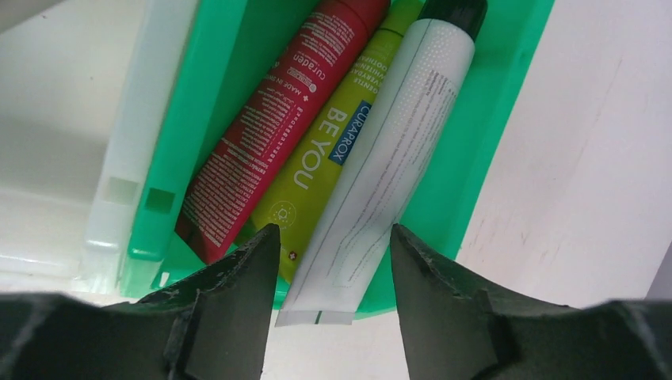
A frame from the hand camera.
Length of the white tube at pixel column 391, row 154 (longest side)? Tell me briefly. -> Maybe 13.4cm.
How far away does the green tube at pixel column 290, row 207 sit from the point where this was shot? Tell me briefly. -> About 15.2cm.
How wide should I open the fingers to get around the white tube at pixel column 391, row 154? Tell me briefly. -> I'd say 3.0cm.
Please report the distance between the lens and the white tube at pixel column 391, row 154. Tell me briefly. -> Depth: 13.4cm.
